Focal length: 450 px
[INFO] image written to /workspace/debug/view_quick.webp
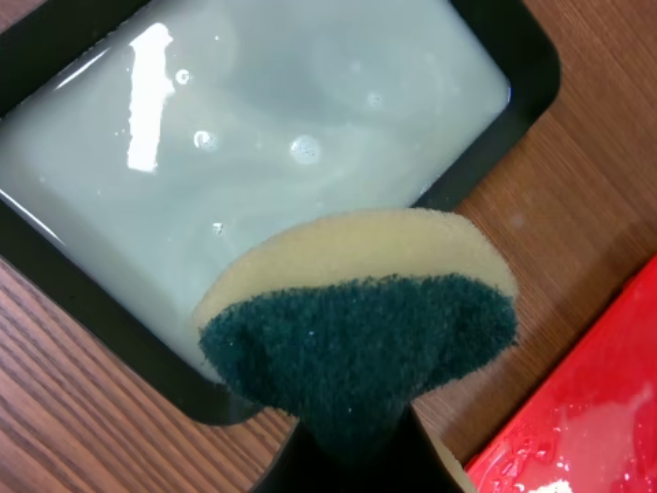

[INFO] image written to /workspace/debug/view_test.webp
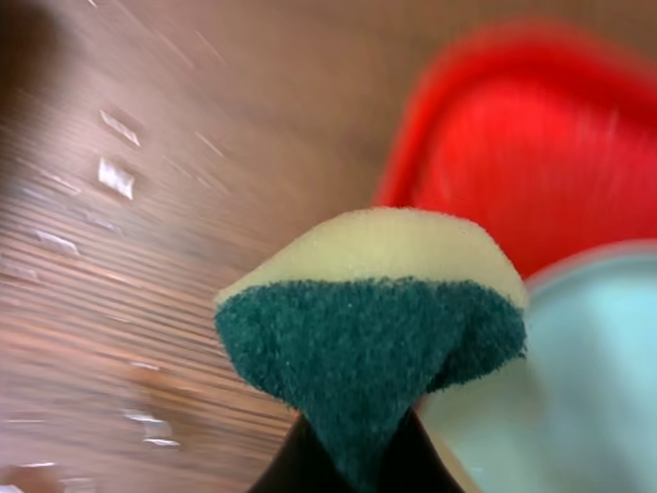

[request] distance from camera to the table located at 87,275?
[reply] 15.7 centimeters
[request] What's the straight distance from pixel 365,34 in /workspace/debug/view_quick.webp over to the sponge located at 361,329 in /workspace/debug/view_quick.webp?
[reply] 23.2 centimeters
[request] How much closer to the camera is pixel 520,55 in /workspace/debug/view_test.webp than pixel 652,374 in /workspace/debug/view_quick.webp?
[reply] 13.7 centimeters
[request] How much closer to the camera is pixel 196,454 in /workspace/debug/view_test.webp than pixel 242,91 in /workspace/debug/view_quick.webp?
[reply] 8.8 centimeters
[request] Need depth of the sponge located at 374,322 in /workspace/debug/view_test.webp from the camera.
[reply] 6.4 centimeters
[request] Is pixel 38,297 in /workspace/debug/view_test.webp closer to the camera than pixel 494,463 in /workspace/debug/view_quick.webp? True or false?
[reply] true
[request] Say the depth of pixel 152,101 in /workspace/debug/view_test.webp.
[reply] 16.3 centimeters
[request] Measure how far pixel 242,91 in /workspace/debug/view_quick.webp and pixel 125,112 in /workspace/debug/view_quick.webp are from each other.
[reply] 6.0 centimeters
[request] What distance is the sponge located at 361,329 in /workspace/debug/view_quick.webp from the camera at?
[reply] 6.6 centimeters
